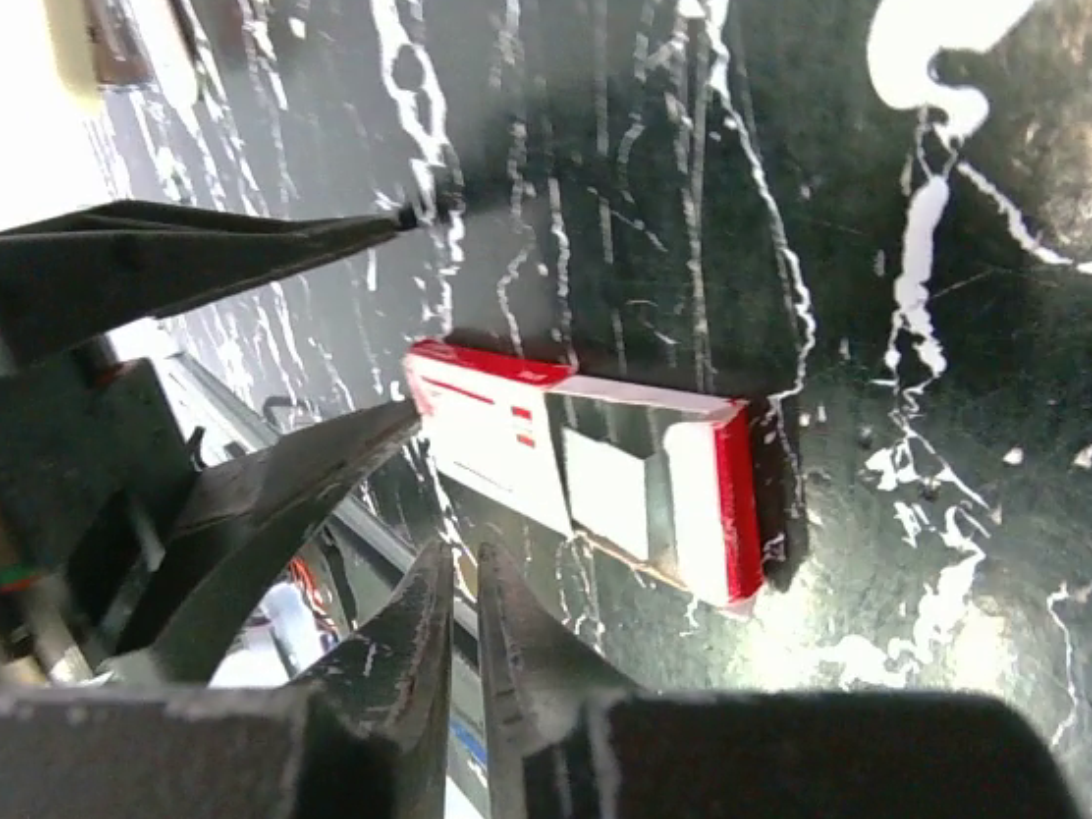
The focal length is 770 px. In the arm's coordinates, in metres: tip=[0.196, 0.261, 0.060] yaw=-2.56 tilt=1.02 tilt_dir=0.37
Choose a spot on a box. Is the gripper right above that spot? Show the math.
Box: pixel (633, 468)
Going straight down, the gripper lands at: (616, 492)
Error right in the image ≈ 0.004 m
Error up in the image ≈ 0.009 m
Image right, in the arm's axes = (cos(yaw), sin(yaw)) = (cos(-2.56), sin(-2.56)) = (-0.836, -0.549)
Image up, in the arm's axes = (-sin(yaw), cos(yaw)) = (0.549, -0.836)
Move = error right × image right + error up × image up = 0.004 × (-0.836, -0.549) + 0.009 × (0.549, -0.836) = (0.002, -0.010) m
Target = tip + move = (0.196, 0.261) + (0.002, -0.010) = (0.198, 0.251) m
Length of the move = √(0.002² + (-0.010)²) = 0.010 m
Lined up (within 0.02 m)? 0.010 < 0.02, so yes
